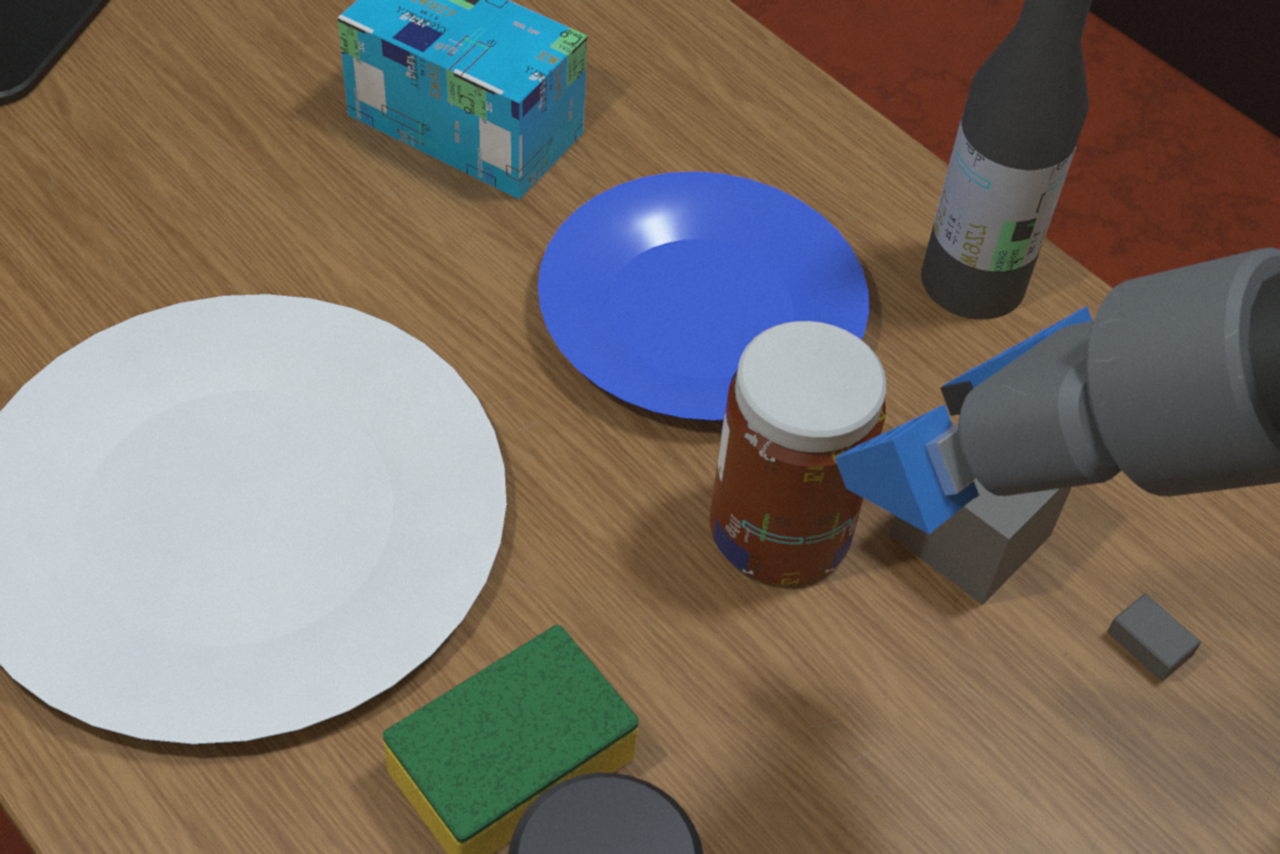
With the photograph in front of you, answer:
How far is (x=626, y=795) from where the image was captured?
659 millimetres

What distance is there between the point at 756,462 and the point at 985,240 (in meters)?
0.221

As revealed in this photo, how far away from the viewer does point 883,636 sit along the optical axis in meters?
0.836

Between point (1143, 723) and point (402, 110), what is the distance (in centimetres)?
53.0

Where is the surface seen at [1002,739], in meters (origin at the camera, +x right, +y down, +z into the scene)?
(0.169, 0.146, 0.805)

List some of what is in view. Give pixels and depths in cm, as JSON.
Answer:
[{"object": "jar", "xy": [793, 450], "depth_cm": 76.6}, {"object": "plate", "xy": [690, 284], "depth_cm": 96.3}]

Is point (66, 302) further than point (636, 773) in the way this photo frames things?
Yes

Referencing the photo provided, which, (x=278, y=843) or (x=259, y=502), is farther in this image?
(x=259, y=502)

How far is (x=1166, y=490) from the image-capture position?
56.6 cm

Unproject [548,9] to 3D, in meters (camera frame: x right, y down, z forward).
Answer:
(-0.059, -0.267, 1.106)

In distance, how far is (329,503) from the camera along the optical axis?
33.90 inches

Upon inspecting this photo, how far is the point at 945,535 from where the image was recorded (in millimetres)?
838

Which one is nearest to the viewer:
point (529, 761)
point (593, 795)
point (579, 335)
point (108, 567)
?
point (593, 795)

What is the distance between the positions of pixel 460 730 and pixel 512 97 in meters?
0.365

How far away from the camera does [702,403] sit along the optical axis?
0.898 metres

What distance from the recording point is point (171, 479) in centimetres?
86.5

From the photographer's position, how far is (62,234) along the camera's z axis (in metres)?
0.966

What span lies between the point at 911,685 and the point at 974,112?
28.7 cm
